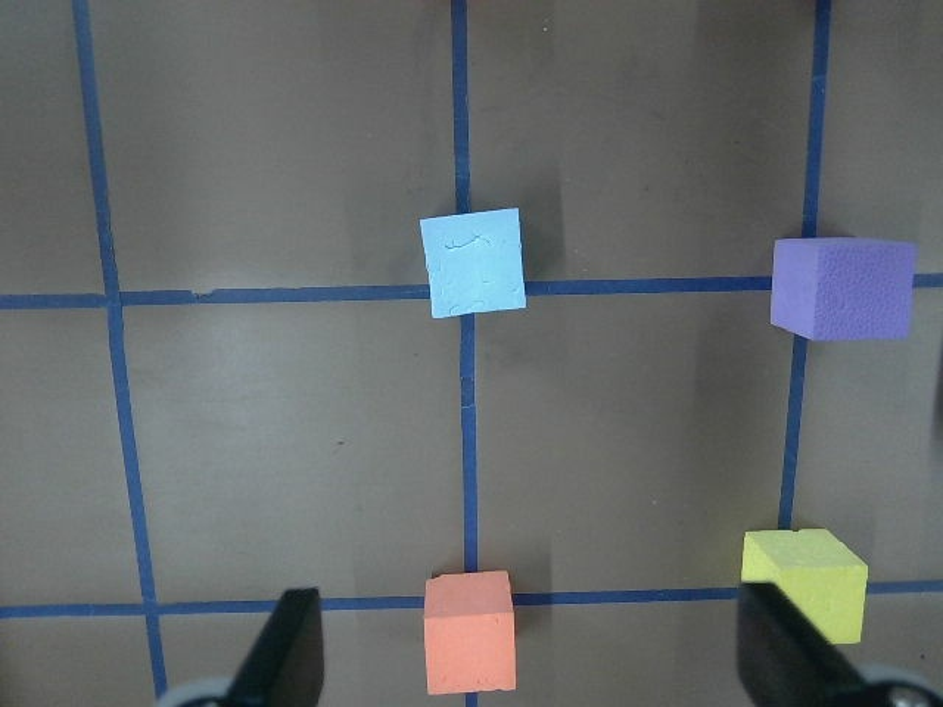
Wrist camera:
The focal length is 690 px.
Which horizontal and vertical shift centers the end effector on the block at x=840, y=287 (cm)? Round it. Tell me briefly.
I'd say 21 cm right and 7 cm up.

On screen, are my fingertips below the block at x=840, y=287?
Yes.

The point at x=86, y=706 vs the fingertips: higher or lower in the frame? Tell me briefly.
The point at x=86, y=706 is lower in the frame.

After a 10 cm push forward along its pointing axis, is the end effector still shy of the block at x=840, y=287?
yes

